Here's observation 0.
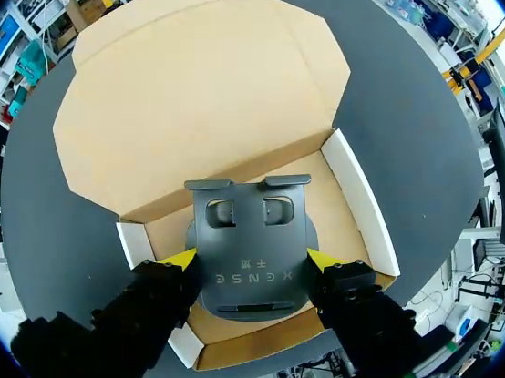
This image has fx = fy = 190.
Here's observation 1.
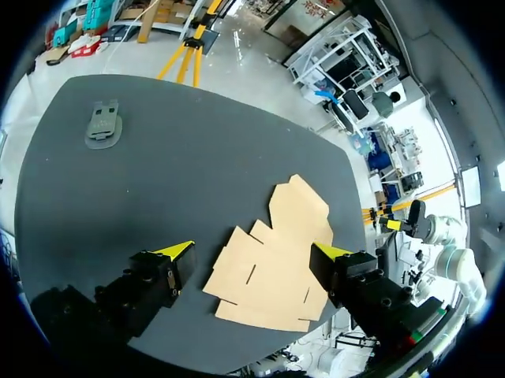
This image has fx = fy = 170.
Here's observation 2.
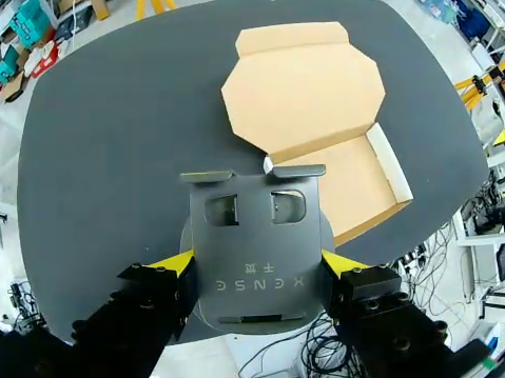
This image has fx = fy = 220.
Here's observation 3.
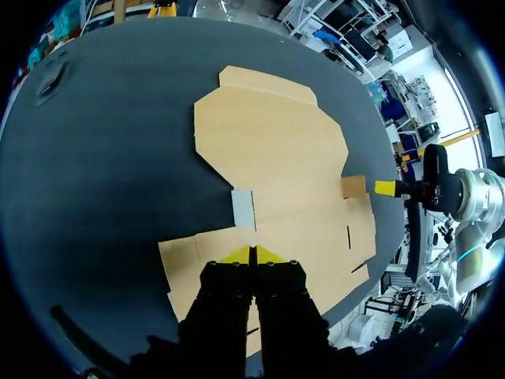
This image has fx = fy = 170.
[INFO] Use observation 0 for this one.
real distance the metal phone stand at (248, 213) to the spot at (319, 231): 3.7 in.
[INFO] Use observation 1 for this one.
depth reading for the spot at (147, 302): 1.7 in.
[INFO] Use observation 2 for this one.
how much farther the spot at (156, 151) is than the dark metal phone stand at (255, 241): 9.0 in.
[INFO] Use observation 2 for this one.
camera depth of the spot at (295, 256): 3.8 in.
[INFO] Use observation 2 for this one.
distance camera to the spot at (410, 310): 2.1 in.
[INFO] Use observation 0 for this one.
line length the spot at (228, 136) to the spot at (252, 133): 0.7 in.
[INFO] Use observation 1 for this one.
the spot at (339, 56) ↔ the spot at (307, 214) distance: 115.3 in.
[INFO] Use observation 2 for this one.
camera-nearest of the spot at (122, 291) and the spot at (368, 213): The spot at (122, 291).
